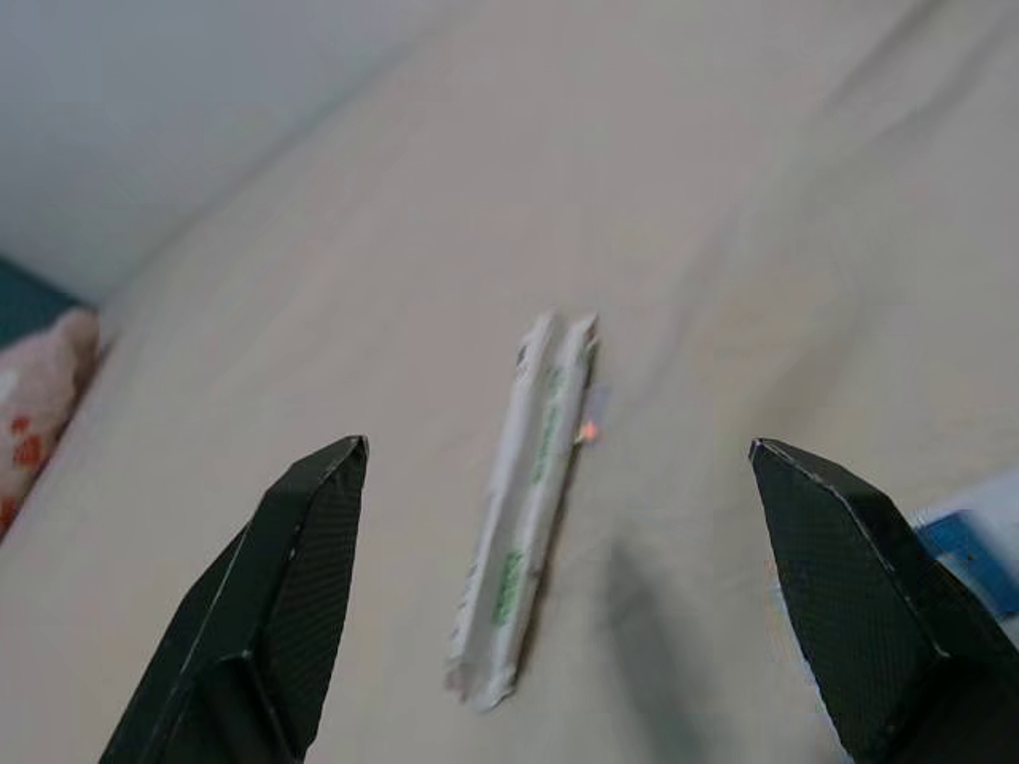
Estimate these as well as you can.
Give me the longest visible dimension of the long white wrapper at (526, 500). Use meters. 0.144 m
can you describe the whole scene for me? two dark, ridged gripper fingers reach in from the bottom over a pale, slightly wrinkled surface, with a thin white packet with green print lying between them. there's a pinkish item with red marks at the left edge and something blue and white partly hidden at the right. the picture is a bit blurry.
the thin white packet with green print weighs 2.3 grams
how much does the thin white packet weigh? it weighs 2.3 grams.
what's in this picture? a long, thin white packet with green printing lies on a pale cloth-like surface between two dark gripper fingers.
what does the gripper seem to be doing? it looks like it's lining up to pick up the thin white packet.
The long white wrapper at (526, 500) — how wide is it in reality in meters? 0.024 m
